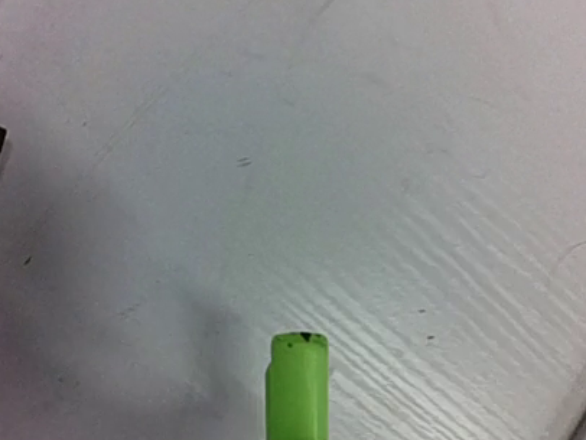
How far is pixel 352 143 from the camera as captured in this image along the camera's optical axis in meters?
0.151

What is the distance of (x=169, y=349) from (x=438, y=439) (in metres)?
0.087

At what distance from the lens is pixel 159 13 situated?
14.9cm

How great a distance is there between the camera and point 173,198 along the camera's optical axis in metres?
0.140

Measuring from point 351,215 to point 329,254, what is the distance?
0.54 inches

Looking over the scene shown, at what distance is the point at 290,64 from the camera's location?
15.3 cm

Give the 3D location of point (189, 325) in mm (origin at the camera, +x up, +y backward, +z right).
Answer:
(-30, -135, -29)

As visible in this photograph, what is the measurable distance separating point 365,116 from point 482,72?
0.168ft

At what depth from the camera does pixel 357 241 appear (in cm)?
14.6

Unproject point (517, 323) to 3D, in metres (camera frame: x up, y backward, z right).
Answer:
(-0.035, -0.151, 0.075)

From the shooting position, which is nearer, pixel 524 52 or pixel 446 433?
pixel 446 433

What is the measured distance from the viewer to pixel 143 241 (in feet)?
0.448

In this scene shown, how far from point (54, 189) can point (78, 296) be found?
0.033 m

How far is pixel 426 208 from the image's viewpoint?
15.2 cm

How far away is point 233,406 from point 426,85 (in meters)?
0.120

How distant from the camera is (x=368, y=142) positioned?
6.00 inches

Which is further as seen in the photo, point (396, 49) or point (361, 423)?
point (396, 49)

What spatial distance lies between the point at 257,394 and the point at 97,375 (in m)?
0.046

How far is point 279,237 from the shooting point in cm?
14.3

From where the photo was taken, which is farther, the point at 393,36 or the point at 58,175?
the point at 393,36

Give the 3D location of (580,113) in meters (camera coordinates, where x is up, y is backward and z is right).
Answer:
(0.043, -0.170, 0.115)
